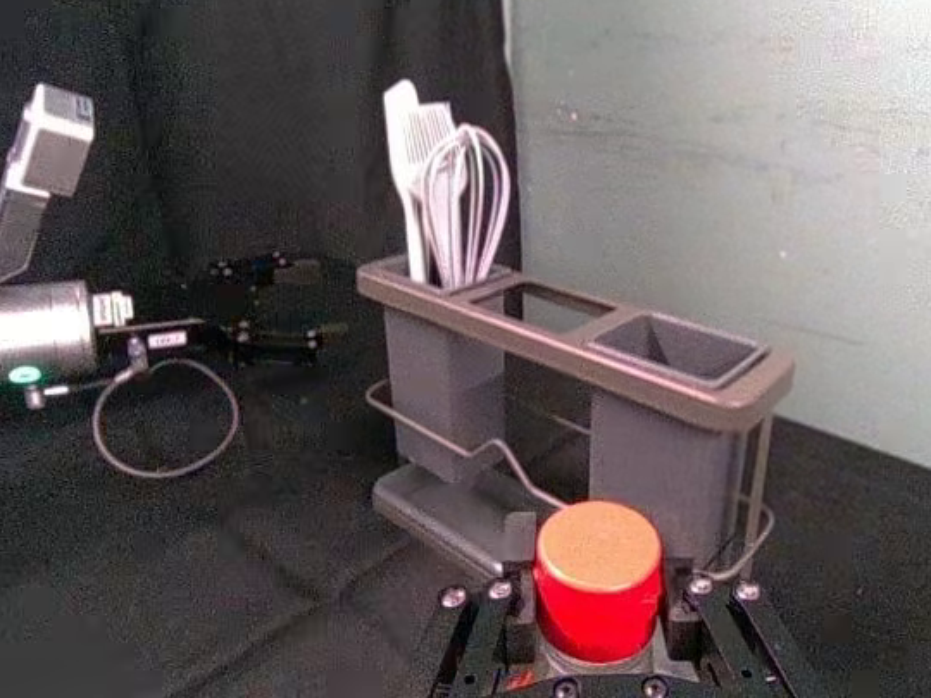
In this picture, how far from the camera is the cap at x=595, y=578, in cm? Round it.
13 cm.
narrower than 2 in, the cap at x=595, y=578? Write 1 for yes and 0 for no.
1
